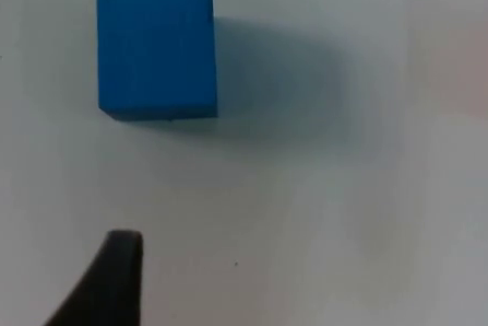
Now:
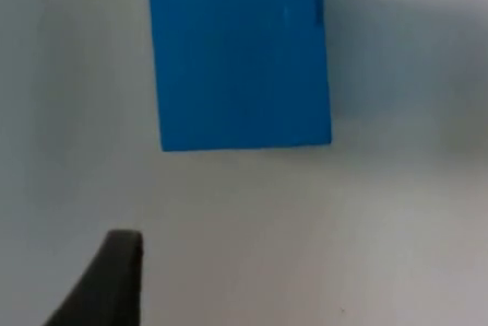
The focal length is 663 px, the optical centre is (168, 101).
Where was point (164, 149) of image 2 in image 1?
[99, 106]
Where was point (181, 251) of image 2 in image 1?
[112, 216]
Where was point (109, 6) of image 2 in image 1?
[69, 30]
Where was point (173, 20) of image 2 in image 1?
[112, 17]
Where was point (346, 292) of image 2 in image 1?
[238, 249]
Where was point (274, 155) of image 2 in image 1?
[186, 142]
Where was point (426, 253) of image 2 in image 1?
[297, 217]
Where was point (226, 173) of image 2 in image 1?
[150, 155]
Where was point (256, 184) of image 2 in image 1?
[172, 164]
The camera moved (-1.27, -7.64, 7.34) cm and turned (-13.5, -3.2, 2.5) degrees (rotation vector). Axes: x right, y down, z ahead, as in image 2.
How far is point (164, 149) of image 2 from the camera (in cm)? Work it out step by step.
In image 1: (99, 106)
Lens distortion: small
With the camera's turn undone = (99, 106) rotated by (13.5, 3.2, -2.5) degrees = (132, -50)
Parallax in y = -50 - 149 = -199 px
Pixels from centre = -50 - 101 = -151 px
Depth = (focal length * move down - pixels from centre * move ahead) / parallax = (663 * (-7.64) - (-151) * 7.34) / (-199) = (-5065.32 - (-1108.34)) / (-199) = -3956.98 / (-199) = 19.9 cm
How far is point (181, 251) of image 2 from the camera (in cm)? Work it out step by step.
In image 1: (112, 216)
Lens distortion: small
With the camera's turn undone = (112, 216) rotated by (13.5, 3.2, -2.5) degrees = (151, 60)
Parallax in y = 60 - 251 = -191 px
Pixels from centre = 60 - 101 = -41 px
Depth = (focal length * move down - pixels from centre * move ahead) / parallax = (663 * (-7.64) - (-41) * 7.34) / (-191) = (-5065.32 - (-300.94)) / (-191) = -4764.38 / (-191) = 24.9 cm
